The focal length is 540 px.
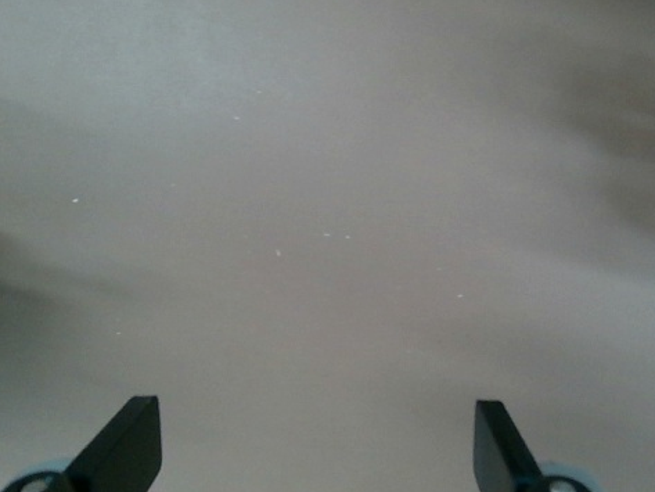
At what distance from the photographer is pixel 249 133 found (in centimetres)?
54.4

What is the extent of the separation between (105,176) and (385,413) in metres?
0.38

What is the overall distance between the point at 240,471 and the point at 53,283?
28.5 cm

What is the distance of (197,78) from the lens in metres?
0.54

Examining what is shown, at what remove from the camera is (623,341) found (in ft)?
1.77

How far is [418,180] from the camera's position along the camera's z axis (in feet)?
1.76

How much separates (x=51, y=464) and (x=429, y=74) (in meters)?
0.59

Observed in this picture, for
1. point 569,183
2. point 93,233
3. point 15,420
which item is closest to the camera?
point 569,183

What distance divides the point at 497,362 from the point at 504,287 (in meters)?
0.08

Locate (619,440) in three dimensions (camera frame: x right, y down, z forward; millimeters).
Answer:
(309, 205, 557)

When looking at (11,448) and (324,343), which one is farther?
(11,448)

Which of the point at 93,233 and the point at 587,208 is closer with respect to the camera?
the point at 587,208

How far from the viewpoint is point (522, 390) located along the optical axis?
55.9 cm

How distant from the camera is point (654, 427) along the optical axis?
0.55 m

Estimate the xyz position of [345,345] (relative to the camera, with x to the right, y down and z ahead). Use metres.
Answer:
(0.019, 0.104, 0.568)

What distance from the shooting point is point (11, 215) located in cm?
57.9

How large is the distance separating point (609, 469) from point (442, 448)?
18.0 cm

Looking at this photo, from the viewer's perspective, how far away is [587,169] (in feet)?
1.70

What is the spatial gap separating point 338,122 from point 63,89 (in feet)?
0.94

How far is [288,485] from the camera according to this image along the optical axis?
0.60 meters

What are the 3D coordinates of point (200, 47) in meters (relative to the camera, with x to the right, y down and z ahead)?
(-0.128, -0.199, 0.535)

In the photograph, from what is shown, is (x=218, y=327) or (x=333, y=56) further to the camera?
(x=218, y=327)

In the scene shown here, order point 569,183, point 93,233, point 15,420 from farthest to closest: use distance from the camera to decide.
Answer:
point 15,420
point 93,233
point 569,183
